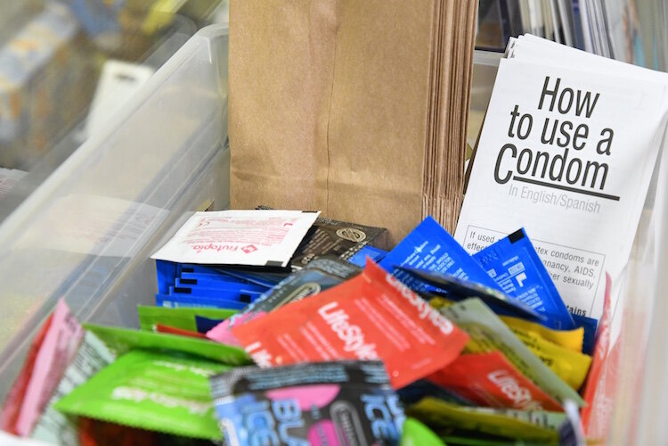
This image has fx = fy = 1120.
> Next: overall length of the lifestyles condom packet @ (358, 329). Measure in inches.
3.1 inches
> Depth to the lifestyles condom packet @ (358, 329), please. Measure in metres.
0.382 metres
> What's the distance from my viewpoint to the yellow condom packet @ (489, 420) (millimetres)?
360 millimetres
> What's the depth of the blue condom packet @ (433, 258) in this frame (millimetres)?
451 millimetres
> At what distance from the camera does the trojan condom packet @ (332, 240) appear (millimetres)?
470 millimetres
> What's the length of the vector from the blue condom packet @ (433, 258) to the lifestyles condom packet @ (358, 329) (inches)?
3.1 inches
